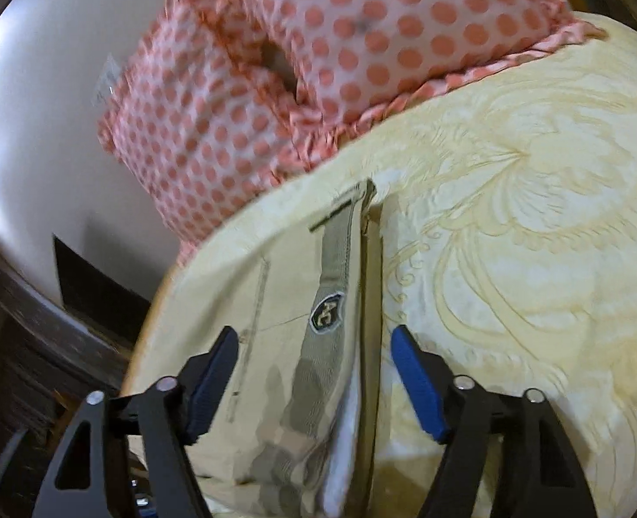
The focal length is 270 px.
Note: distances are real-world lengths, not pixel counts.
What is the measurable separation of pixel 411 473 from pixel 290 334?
0.099 meters

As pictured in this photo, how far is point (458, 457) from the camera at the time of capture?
42 mm

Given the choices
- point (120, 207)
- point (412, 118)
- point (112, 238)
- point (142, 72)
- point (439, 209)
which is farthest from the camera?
point (112, 238)

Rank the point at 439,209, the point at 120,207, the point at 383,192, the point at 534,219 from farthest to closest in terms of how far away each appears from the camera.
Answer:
1. the point at 120,207
2. the point at 383,192
3. the point at 439,209
4. the point at 534,219

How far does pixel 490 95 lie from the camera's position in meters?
0.172

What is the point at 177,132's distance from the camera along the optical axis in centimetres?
40.8

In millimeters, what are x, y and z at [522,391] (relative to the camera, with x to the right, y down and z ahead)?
(73, 47, 65)

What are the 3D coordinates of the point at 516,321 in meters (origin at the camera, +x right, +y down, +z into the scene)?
(0.079, 0.024, 0.083)

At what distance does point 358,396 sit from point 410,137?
22.2cm

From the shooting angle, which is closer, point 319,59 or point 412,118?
point 412,118

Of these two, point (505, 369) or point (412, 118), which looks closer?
point (505, 369)

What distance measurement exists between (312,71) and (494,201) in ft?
0.990

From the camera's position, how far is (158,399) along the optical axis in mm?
59

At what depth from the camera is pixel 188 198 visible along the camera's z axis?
489 millimetres

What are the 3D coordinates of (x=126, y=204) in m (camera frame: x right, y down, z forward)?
(-0.647, -0.187, 0.723)

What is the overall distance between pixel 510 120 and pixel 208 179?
0.463m

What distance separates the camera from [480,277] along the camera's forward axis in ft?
0.351

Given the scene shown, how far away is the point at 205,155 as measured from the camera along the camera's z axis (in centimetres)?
42.0

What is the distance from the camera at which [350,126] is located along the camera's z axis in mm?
316

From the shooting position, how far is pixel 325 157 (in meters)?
0.325

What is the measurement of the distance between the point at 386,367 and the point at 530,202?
11.2cm

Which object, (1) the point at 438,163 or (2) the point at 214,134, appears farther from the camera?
(2) the point at 214,134

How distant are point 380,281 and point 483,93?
0.697 ft
